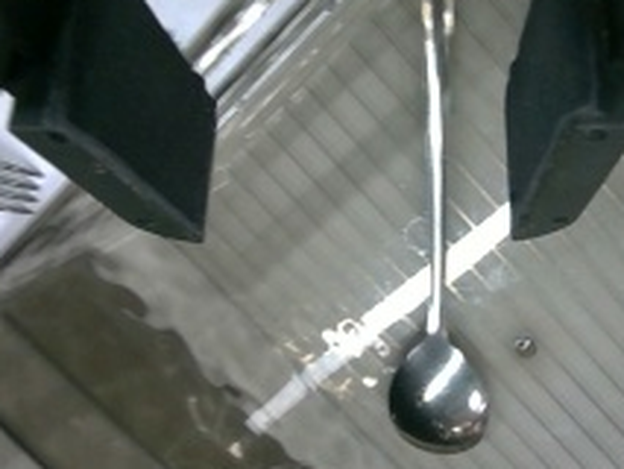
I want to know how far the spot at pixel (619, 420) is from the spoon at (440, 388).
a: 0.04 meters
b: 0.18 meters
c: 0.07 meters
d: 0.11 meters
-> c
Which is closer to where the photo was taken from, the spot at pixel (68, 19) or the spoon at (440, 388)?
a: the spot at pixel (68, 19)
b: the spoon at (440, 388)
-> a
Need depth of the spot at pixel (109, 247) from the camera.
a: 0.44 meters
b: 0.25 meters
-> b
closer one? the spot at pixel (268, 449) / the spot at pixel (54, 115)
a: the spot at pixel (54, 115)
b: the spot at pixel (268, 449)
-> a
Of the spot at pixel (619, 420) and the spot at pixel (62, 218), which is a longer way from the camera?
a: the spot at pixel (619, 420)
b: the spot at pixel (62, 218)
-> a
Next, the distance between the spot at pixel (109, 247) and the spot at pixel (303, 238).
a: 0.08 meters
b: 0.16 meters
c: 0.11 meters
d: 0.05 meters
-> a
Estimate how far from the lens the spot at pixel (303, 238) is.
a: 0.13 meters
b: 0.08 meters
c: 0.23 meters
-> c
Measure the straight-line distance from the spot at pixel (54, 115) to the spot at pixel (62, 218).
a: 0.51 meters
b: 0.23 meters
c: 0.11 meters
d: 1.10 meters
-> c
